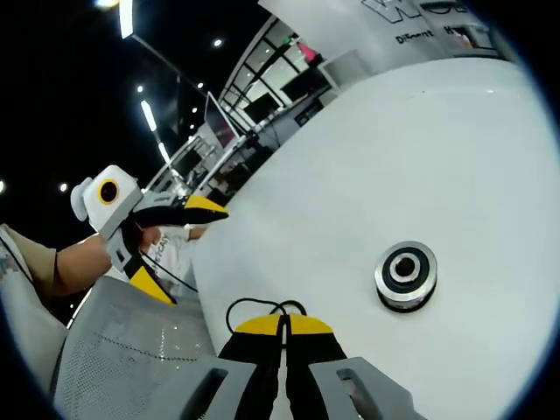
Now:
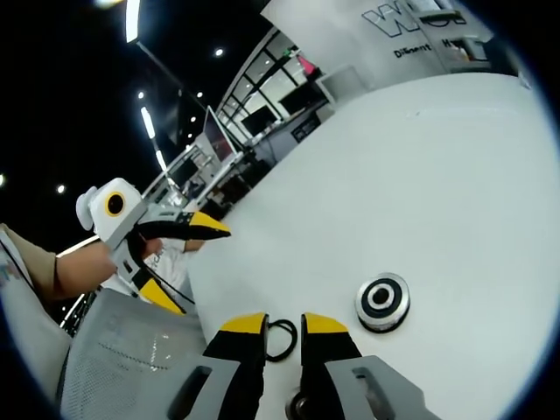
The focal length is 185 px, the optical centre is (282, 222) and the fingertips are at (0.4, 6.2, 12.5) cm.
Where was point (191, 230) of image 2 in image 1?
[186, 213]
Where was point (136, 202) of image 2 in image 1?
[130, 189]
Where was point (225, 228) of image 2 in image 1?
[222, 209]
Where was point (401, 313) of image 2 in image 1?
[429, 287]
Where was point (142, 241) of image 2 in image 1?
[138, 230]
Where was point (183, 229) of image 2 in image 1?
[178, 213]
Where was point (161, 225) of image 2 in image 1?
[156, 211]
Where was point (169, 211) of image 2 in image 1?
[165, 196]
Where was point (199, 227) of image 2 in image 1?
[195, 210]
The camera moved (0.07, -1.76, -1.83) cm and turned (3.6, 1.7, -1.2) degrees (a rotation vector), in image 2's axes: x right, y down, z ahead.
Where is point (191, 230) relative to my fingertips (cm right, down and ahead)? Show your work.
In image 1: (186, 213)
Lens distortion: too large to triangulate
Depth by eye: about 19.2 cm
Right of the camera: about -10.3 cm
Down from the camera: about 0.9 cm
From the fingertips = (right, down, depth) - fingertips = (-10.3, 0.9, 19.2) - (0.4, 6.2, 12.5) = (-10.7, -5.3, 6.7) cm
Between the fingers? no
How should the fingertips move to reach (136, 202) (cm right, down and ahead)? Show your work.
In image 1: (130, 189)
Lens distortion: too large to triangulate
Depth by eye: about 17.6 cm
Right of the camera: about -18.0 cm
Down from the camera: about -2.5 cm
From the fingertips = (right, down, depth) - fingertips = (-18.0, -2.5, 17.6) - (0.4, 6.2, 12.5) = (-18.4, -8.7, 5.1) cm
Between the fingers? no
